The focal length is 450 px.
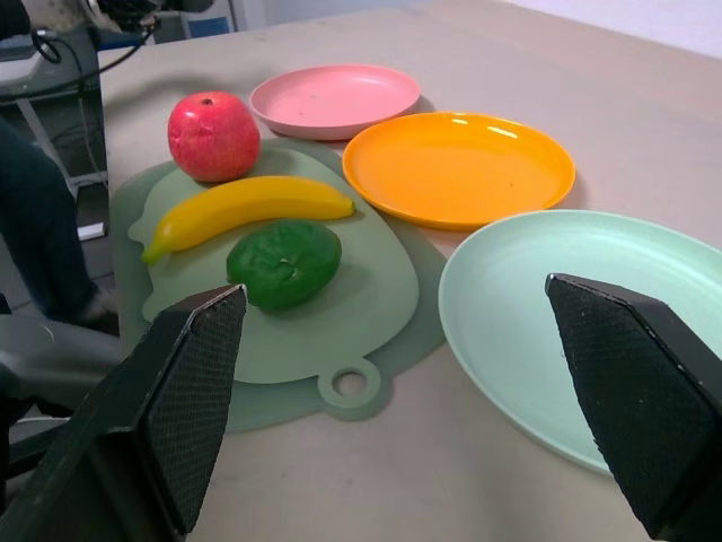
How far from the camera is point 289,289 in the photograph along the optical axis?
0.250m

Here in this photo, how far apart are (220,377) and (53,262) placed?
1053 mm

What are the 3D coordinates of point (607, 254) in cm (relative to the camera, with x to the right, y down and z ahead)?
(16.6, -1.0, 29.1)

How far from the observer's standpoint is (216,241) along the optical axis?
0.329m

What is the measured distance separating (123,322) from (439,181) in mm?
264

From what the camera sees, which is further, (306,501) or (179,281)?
(179,281)

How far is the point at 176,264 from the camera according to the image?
1.024 ft

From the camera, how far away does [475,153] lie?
413 millimetres

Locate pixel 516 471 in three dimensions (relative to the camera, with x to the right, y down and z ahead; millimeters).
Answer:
(72, 90, 198)

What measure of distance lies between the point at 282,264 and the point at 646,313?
0.197 metres

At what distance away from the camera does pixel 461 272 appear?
0.907 feet

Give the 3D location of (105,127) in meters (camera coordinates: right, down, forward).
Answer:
(-0.289, -0.166, 0.511)

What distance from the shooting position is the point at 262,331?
0.264 m

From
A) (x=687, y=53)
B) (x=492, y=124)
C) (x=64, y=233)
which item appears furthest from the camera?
(x=64, y=233)

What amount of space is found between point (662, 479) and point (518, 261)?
0.772 ft

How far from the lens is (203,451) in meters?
0.074

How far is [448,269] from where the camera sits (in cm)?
26.9

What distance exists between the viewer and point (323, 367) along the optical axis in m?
0.242

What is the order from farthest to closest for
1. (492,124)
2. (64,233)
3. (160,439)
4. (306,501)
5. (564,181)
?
(64,233), (492,124), (564,181), (306,501), (160,439)

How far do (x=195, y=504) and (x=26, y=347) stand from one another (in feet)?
1.577

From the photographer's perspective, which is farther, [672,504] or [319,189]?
[319,189]

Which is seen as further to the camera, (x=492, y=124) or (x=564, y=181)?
(x=492, y=124)

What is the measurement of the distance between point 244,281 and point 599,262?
22.4 centimetres
